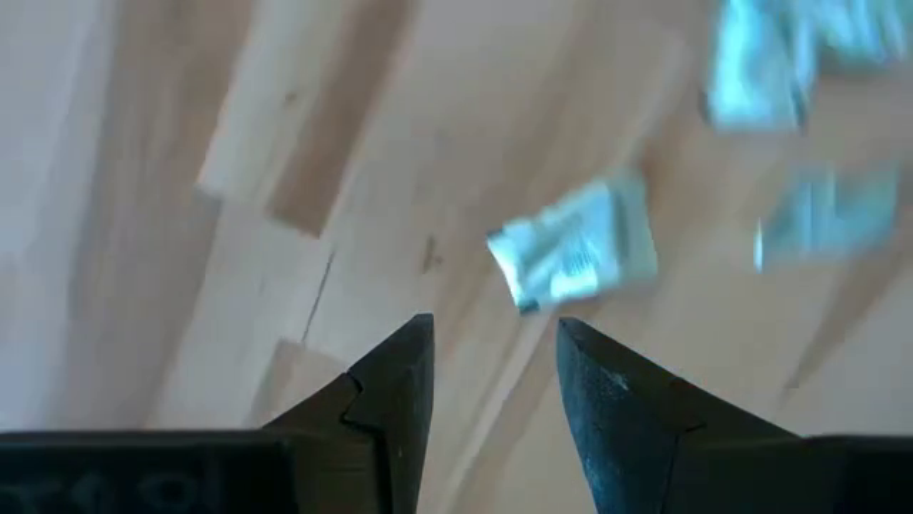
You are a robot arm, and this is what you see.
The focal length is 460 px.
the crinkled packet near (x=572, y=252) L-R distance from jaws	Right: 1 inch.
the crinkled packet near (x=572, y=252) offset from fingertips along pointing direction	2 inches.
